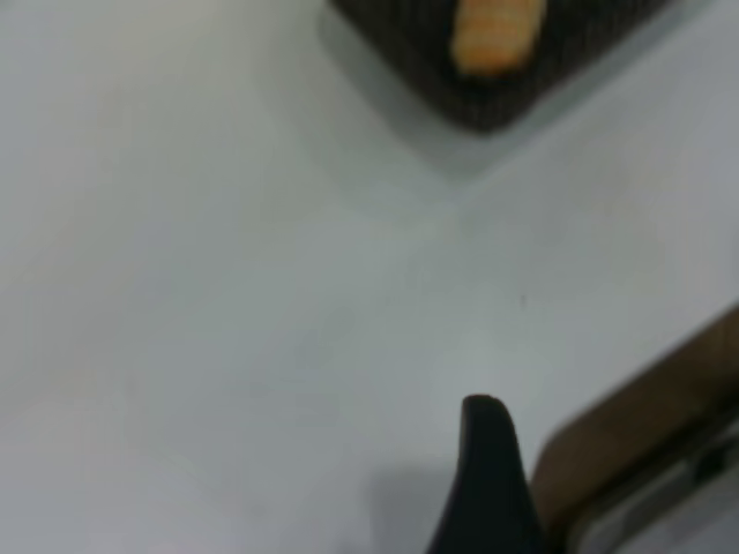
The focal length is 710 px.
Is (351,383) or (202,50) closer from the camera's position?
(351,383)

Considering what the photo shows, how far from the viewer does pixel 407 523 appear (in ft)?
1.595

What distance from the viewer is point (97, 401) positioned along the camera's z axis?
0.525 meters

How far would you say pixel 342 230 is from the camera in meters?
0.532

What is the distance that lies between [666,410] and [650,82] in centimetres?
79.1

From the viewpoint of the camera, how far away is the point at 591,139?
52.5 cm

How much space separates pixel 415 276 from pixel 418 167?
3.32 inches

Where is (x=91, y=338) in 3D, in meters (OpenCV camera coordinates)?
(-0.214, 0.040, 0.534)

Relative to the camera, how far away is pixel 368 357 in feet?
1.676

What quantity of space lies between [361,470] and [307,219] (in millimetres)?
189

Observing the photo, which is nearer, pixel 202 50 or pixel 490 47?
pixel 490 47

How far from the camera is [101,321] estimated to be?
1.759 ft

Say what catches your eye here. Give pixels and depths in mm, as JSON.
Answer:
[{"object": "bread", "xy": [497, 36], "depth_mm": 456}, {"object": "basket", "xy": [485, 105], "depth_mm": 460}]

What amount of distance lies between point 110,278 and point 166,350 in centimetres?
7.3

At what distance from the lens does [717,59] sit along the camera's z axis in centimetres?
52.6

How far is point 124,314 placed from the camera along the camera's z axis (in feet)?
1.758

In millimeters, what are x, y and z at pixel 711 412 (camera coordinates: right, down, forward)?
(548, 209, 1172)
